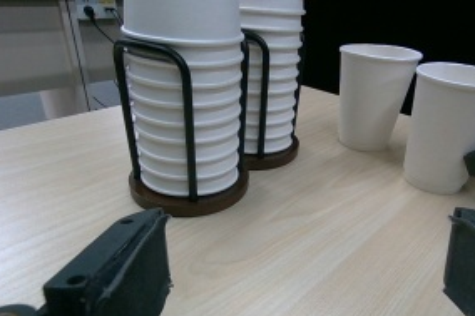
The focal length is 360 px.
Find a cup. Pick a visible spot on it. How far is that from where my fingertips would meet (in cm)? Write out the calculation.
Where the fingertips would meet: pixel (310, 224), depth ~ 11.4 cm
Cup: pixel (465, 92), depth ~ 29.8 cm
Ahead = object depth - fingertip depth = 29.8 - 11.4 = 18.4 cm
Right of the fingertips ~ 14.4 cm
Down from the fingertips ~ -9.7 cm
Distance = sqrt(ahead**2 + right**2 + down**2) = sqrt(18.4**2 + 14.4**2 + (-9.7)**2) = 25.3 cm
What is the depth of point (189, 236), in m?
0.276
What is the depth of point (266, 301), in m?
0.228
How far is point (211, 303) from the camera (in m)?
0.224
